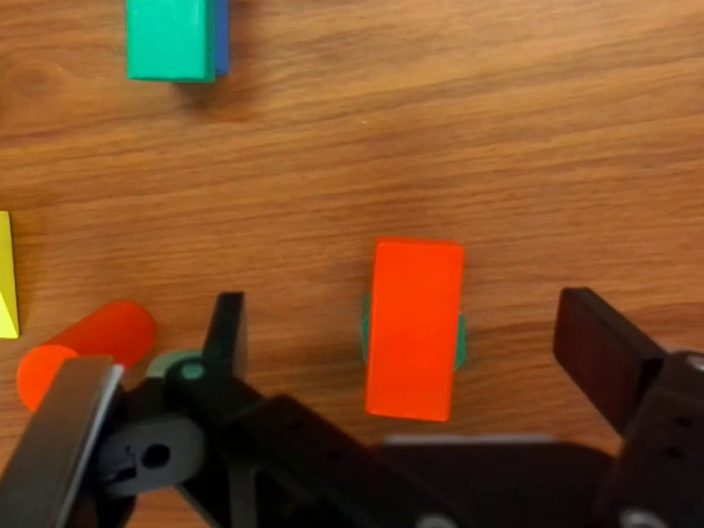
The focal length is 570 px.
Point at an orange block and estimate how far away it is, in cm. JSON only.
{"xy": [414, 328], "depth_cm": 19.1}
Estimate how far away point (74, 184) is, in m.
0.26
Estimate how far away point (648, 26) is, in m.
0.22
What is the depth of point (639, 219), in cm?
23.2
